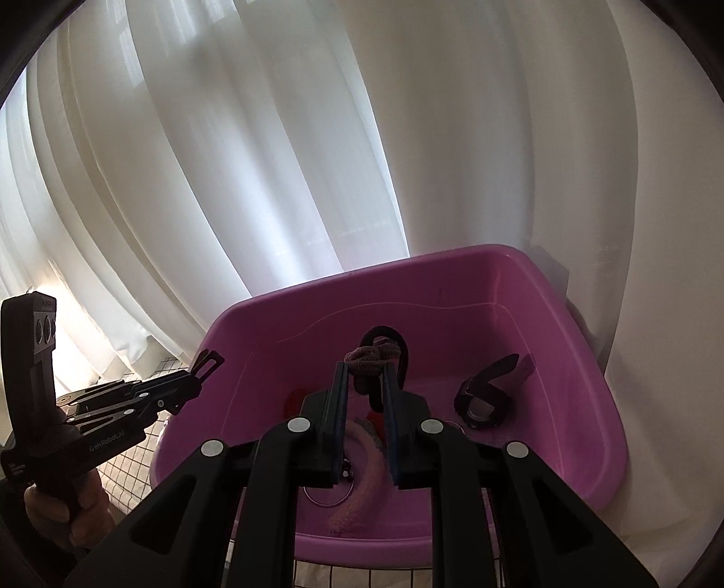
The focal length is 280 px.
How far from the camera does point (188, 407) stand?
231 mm

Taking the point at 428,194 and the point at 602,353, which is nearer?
the point at 602,353

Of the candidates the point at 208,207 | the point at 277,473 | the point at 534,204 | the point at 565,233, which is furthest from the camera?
the point at 208,207

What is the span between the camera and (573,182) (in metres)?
0.141

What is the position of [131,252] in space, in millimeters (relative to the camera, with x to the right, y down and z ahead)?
(-387, -94, 339)

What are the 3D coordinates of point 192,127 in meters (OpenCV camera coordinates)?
(-0.199, -0.210, 0.228)

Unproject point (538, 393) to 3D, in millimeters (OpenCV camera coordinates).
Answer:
(150, 73, 200)

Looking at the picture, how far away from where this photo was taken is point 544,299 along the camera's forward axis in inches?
7.05

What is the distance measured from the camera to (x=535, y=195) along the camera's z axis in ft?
0.680

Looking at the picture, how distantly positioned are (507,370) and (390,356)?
0.484 feet

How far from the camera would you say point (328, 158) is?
23.8cm

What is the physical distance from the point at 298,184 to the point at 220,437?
30.3cm

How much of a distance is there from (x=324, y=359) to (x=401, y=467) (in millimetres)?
296

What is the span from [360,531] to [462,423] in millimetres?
177

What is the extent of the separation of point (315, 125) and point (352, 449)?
36.2 cm

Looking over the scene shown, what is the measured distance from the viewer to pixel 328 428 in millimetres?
80

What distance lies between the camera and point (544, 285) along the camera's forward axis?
0.613 ft

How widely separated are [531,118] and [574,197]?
80mm

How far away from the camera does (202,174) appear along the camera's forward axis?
26.5cm

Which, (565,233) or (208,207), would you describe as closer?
(565,233)

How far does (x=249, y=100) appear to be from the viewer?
0.751 ft

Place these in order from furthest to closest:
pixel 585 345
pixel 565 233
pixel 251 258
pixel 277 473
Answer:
pixel 251 258 > pixel 565 233 > pixel 585 345 > pixel 277 473
